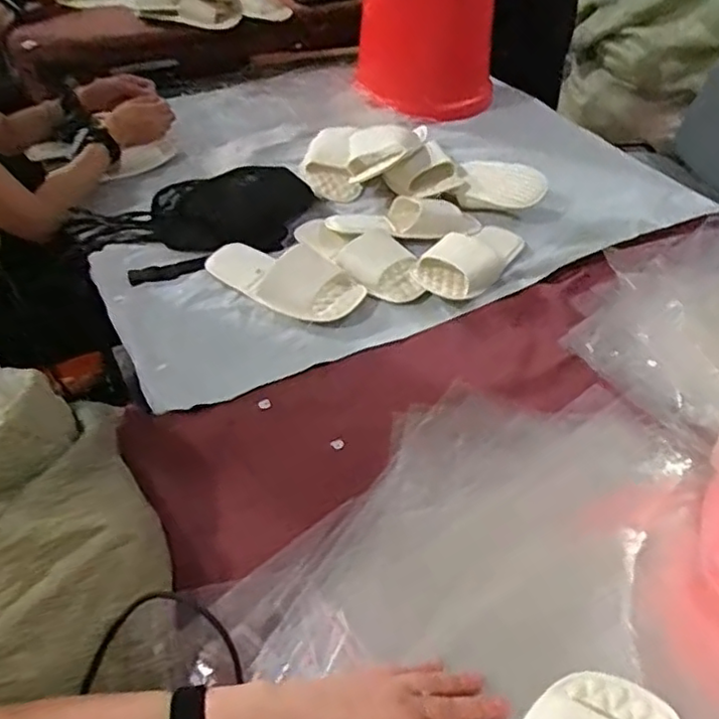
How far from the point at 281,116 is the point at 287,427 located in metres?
0.810

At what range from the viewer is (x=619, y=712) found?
1.627 ft

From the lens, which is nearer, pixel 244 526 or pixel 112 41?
pixel 244 526

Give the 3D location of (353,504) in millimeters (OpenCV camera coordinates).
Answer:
(-6, 145, 664)

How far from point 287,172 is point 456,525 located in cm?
72.1

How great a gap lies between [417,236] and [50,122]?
2.374ft

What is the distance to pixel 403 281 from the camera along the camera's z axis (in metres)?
0.941

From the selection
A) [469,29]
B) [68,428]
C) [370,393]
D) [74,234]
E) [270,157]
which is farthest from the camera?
[469,29]

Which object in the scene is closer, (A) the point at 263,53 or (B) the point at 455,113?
(B) the point at 455,113

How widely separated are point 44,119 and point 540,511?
3.688ft

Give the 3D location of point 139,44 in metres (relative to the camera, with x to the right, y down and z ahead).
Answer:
(-0.479, -0.685, 1.445)

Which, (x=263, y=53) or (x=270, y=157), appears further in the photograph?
(x=263, y=53)

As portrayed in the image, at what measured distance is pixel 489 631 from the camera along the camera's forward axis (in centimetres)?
55.9

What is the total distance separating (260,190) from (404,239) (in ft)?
0.837

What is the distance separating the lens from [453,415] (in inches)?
29.54

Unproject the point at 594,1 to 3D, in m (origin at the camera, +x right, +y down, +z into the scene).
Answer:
(0.892, -1.358, 2.518)

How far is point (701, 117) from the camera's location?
5.408 feet

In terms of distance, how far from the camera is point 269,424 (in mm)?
748

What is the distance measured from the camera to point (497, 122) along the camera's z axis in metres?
1.337

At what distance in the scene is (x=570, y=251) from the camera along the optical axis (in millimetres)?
1022

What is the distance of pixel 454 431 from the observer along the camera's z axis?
0.729 metres

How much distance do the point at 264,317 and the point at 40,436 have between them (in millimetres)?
374

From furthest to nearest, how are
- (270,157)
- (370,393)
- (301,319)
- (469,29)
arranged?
(469,29) > (270,157) > (301,319) > (370,393)
